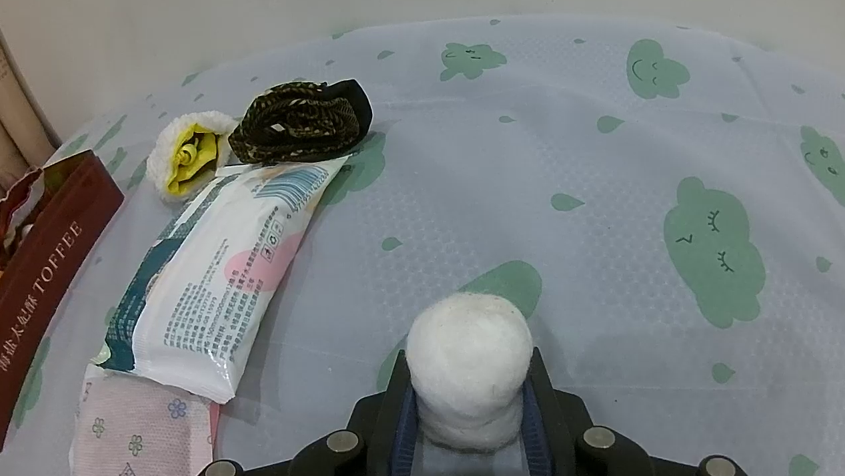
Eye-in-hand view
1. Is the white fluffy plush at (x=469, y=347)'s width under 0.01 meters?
No
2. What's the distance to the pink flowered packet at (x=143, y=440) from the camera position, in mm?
104 millimeters
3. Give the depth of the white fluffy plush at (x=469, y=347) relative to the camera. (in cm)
9.7 centimeters
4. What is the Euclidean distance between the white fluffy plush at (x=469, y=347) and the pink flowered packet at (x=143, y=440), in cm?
12.7 centimeters
